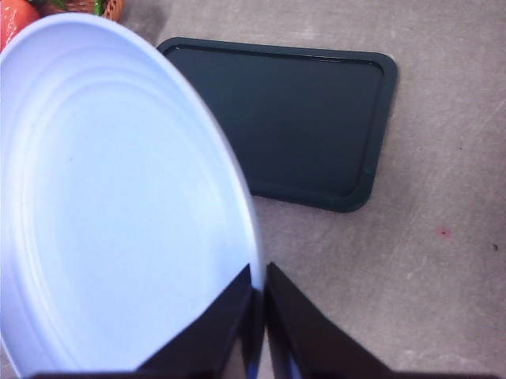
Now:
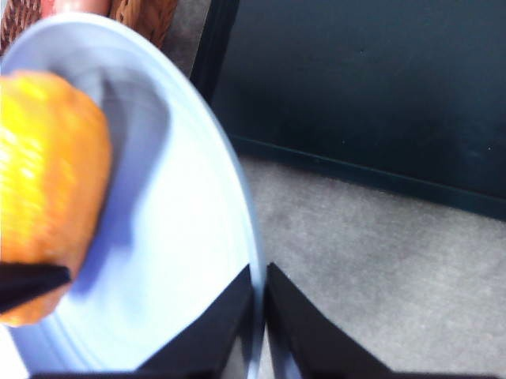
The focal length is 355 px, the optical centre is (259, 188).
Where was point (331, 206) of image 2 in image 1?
hidden
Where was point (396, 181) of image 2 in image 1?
[268, 189]
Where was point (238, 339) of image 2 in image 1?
on the gripper
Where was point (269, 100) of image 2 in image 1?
hidden
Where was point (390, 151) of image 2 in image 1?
[265, 172]
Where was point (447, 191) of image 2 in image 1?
[296, 193]
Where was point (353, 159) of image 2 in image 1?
hidden
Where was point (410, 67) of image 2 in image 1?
[276, 125]
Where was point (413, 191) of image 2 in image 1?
[278, 194]
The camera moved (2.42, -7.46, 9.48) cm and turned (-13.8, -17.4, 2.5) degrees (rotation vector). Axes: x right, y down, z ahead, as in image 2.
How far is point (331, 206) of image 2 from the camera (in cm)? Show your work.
Match in image 1: hidden, so can't triangulate
Depth ≈ 22.9 cm
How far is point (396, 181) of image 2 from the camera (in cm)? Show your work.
Match in image 1: (268, 189)
Lens distortion: small
Without the rotation = (268, 189) rotated by (13.8, 17.4, -2.5) degrees = (381, 96)
Parallax in y = 96 − 181 = -85 px
Pixels from centre = 96 − 188 = -92 px
Depth = (focal length × move down − pixels from centre × move ahead) ÷ parallax = (355 × (-7.46) − (-92) × 9.48) ÷ (-85) = (-2648.3 − (-872.16)) ÷ (-85) = -1776.14 ÷ (-85) = 20.9 cm
